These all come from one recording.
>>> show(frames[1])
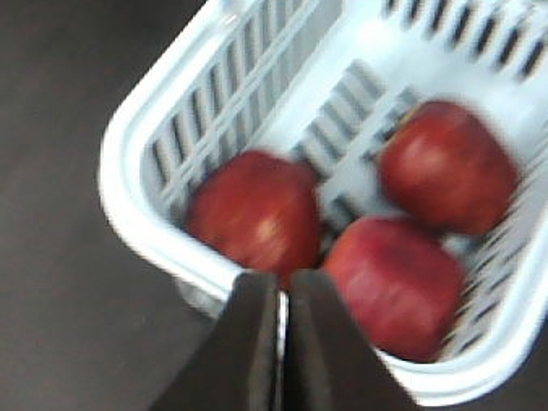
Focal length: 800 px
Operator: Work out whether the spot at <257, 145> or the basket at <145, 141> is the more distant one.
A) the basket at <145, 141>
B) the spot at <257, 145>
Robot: B) the spot at <257, 145>
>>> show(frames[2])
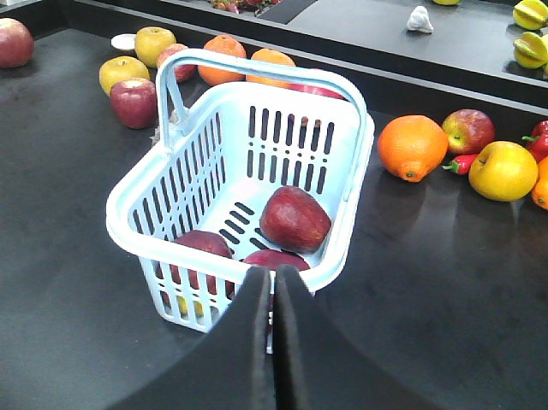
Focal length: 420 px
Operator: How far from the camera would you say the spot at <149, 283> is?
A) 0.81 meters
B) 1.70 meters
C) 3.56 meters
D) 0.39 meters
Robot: D) 0.39 meters
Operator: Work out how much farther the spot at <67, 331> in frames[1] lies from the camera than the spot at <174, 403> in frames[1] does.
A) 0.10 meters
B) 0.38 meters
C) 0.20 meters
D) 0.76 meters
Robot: B) 0.38 meters
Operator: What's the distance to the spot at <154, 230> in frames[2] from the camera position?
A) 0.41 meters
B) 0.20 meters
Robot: A) 0.41 meters
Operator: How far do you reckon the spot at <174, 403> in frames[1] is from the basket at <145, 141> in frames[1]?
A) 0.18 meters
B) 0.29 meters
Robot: B) 0.29 meters
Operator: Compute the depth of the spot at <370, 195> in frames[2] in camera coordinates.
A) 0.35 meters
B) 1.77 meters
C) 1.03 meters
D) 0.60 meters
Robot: D) 0.60 meters
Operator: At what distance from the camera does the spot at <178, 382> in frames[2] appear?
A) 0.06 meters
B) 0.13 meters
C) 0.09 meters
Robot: A) 0.06 meters
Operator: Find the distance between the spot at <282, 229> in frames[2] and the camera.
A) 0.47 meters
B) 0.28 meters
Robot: A) 0.47 meters
